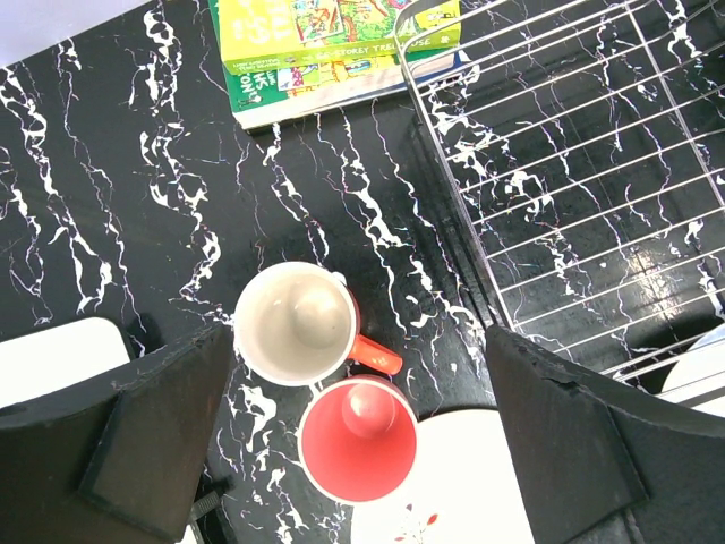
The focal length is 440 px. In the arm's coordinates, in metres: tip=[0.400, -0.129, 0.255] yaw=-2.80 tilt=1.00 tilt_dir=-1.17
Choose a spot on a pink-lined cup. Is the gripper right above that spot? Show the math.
Pink-lined cup: pixel (357, 442)
Spot straight below the gripper: (383, 334)
Offset right in the picture ≈ -0.020 m
Offset up in the picture ≈ -0.088 m
Picture right, in the arm's axes = (cos(yaw), sin(yaw)) = (cos(-2.80), sin(-2.80)) = (-0.942, -0.335)
Picture up, in the arm's axes = (-sin(yaw), cos(yaw)) = (0.335, -0.942)
Move = offset right × picture right + offset up × picture up = -0.020 × (-0.942, -0.335) + (-0.088) × (0.335, -0.942) = (-0.011, 0.090) m
Target = tip + move = (0.400, -0.129) + (-0.011, 0.090) = (0.389, -0.039) m
Length of the move = √((-0.011)² + 0.090²) = 0.091 m
Lined up (within 0.02 m)? 0.091 ≥ 0.02, so no
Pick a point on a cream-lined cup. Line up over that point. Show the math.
Cream-lined cup: pixel (292, 322)
Spot straight below the gripper: (383, 334)
Offset right in the picture ≈ -0.078 m
Offset up in the picture ≈ 0.010 m
Picture right, in the arm's axes = (cos(yaw), sin(yaw)) = (cos(-2.80), sin(-2.80)) = (-0.942, -0.335)
Picture up, in the arm's axes = (-sin(yaw), cos(yaw)) = (0.335, -0.942)
Move = offset right × picture right + offset up × picture up = -0.078 × (-0.942, -0.335) + 0.010 × (0.335, -0.942) = (0.077, 0.017) m
Target = tip + move = (0.400, -0.129) + (0.077, 0.017) = (0.477, -0.112) m
Length of the move = √(0.077² + 0.017²) = 0.079 m
Already lined up (within 0.02 m)? 0.079 ≥ 0.02, so no
